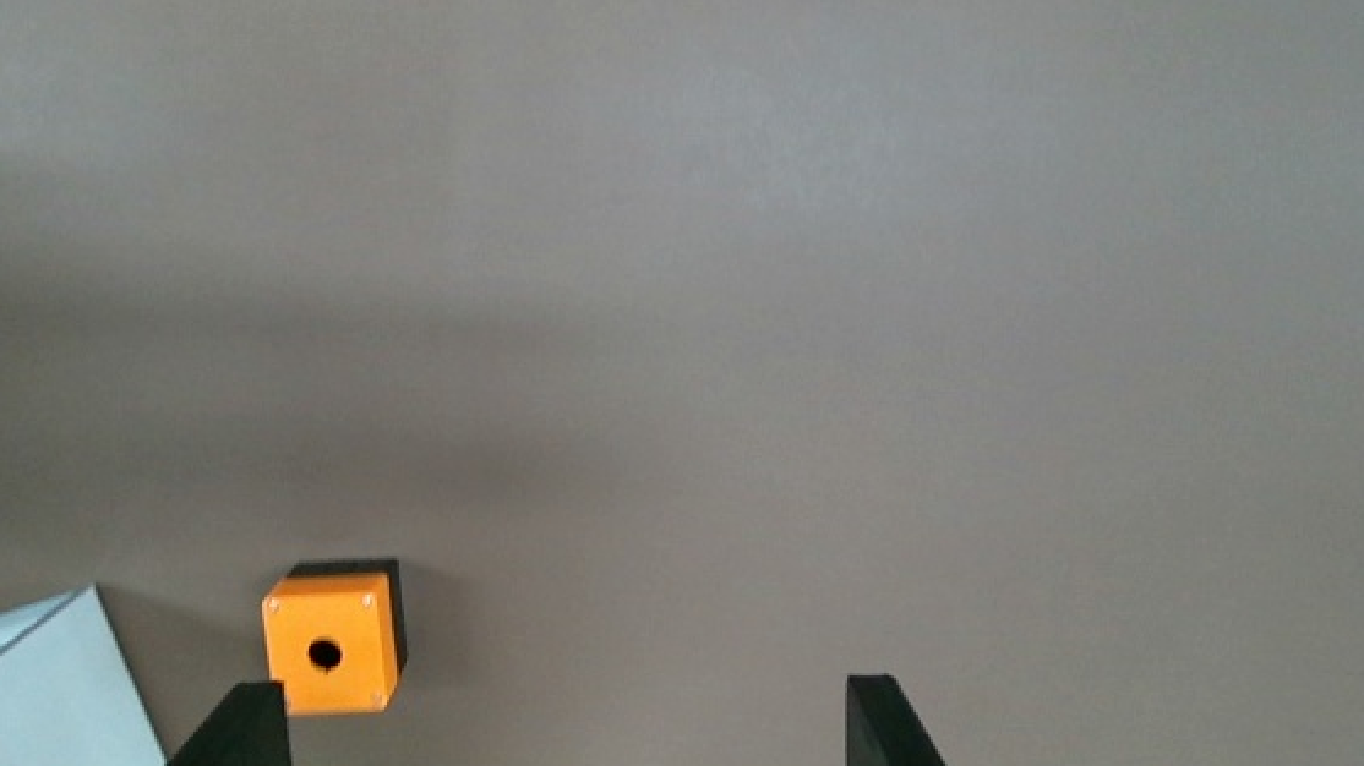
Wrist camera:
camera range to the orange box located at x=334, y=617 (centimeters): 59.3
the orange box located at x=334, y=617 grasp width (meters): 0.087
